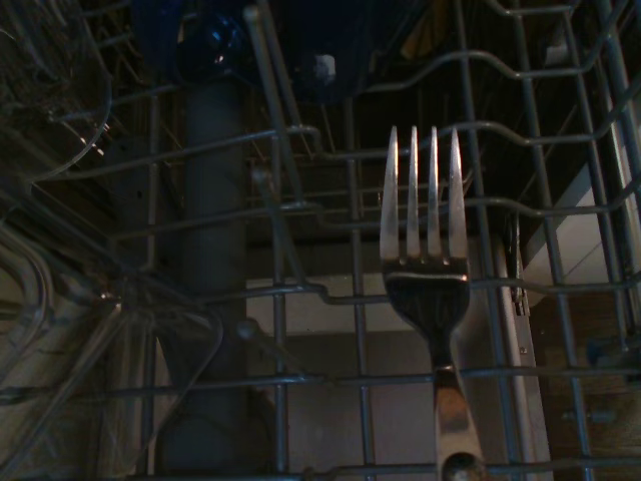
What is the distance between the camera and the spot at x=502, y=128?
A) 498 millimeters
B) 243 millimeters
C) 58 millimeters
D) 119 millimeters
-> B
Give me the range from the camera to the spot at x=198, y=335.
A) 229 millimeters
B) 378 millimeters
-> A
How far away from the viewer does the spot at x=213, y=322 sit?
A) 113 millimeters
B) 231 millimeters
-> B
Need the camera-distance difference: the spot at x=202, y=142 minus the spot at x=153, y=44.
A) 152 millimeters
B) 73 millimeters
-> B
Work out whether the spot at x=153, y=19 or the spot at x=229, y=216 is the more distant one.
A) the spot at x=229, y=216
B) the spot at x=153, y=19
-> A
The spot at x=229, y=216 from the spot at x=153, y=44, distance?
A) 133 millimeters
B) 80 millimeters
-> B
